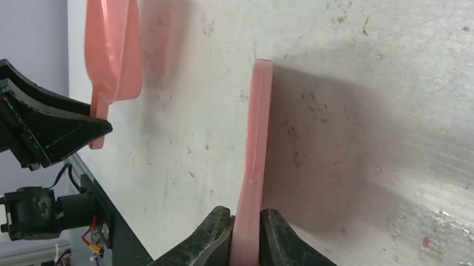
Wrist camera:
(1) The pink brush at (x=245, y=232) is how far from the camera (centimeters)?
Solution: 12.0 centimeters
(2) In the direction the gripper is pointing, how far off is the dustpan at (x=111, y=11) (centimeters)?
Solution: 28.1 centimeters
(3) Left or right of the gripper: the dustpan at (x=111, y=11)?
Solution: Left
(4) How far left/right must the TCP travel to sit in line with the pink brush at (x=245, y=232) (centimeters)?
Solution: 0.1 centimeters right
